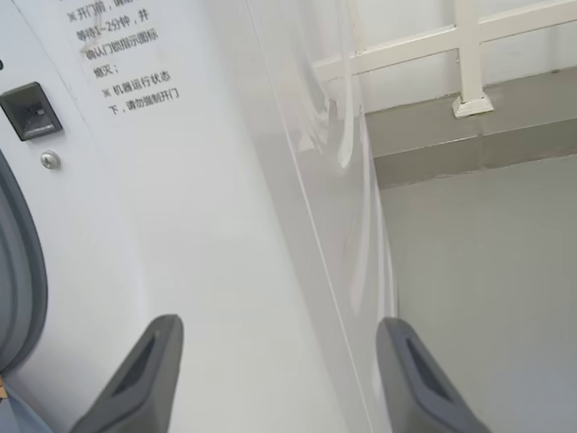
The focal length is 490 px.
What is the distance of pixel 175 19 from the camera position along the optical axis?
0.152m

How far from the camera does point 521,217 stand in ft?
2.395

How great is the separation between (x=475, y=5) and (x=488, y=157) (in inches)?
9.29

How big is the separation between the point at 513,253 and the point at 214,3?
623 mm

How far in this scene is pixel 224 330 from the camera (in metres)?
0.222

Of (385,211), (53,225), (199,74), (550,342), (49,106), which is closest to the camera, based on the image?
(199,74)

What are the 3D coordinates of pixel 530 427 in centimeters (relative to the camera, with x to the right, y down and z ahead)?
(23.7, 20.7, 47.1)

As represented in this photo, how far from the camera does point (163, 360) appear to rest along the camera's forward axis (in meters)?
0.087

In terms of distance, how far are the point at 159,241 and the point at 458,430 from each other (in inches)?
5.95

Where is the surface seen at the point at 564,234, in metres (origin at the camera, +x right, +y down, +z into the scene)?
(0.374, 0.026, 0.674)

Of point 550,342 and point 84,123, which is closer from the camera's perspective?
point 84,123

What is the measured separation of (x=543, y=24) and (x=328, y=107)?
62.7 cm

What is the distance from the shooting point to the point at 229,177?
7.02 inches

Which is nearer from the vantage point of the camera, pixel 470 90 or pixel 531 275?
pixel 531 275

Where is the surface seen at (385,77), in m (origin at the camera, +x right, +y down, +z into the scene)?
(0.173, -0.245, 0.897)

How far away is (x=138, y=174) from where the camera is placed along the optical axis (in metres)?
0.183

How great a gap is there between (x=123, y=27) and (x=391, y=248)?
0.653 m

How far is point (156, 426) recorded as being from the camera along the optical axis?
80 mm

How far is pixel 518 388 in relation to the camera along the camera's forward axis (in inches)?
20.03

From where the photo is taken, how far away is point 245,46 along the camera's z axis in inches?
6.94

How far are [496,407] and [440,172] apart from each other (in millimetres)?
445

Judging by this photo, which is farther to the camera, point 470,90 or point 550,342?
point 470,90

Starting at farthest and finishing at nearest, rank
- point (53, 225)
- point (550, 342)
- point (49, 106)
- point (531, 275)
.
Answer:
point (531, 275) → point (550, 342) → point (53, 225) → point (49, 106)
